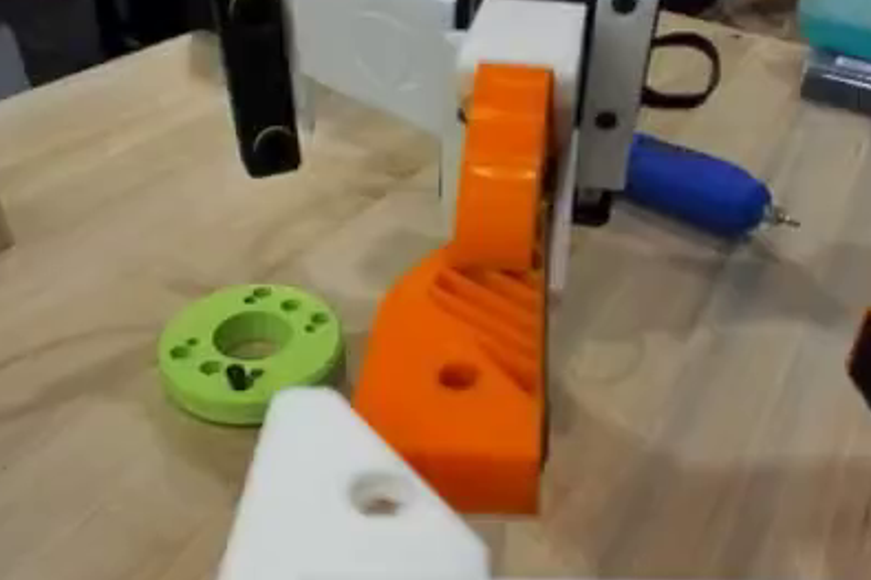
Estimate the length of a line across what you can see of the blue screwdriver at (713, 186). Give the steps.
True size ≈ 4.8 cm
Edges: (699, 229), (722, 160)
Size in pixels = √((722 − 699)² + (229 − 160)²) = 73 px
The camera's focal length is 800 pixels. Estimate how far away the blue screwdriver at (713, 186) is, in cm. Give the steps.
Distance from the camera = focal length × true size / size in pixels = 800 × 4.8 / 73 = 52.6 cm
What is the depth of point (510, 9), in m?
0.233
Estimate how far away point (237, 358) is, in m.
0.410
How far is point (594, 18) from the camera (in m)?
0.244
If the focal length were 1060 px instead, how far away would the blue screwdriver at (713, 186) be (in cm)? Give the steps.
Distance from the camera = focal length × true size / size in pixels = 1060 × 4.8 / 73 = 69.7 cm
